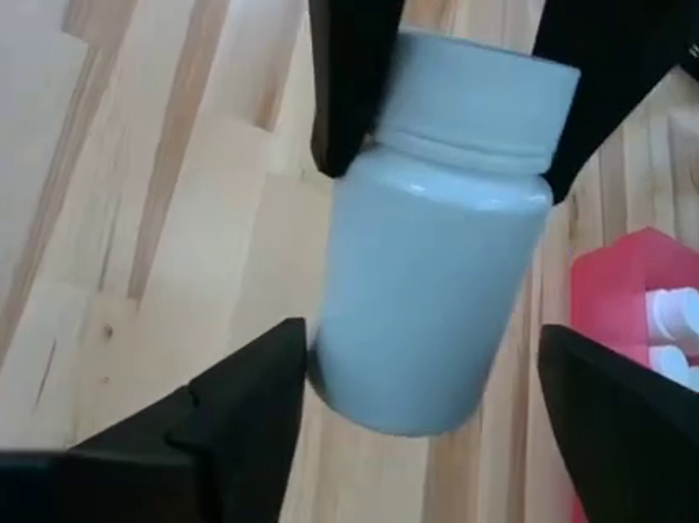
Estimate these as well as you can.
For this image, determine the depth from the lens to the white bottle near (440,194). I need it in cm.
Roughly 8.2 cm.

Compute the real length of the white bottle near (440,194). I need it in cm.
Roughly 7.0 cm.

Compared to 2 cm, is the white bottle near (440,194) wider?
Yes.

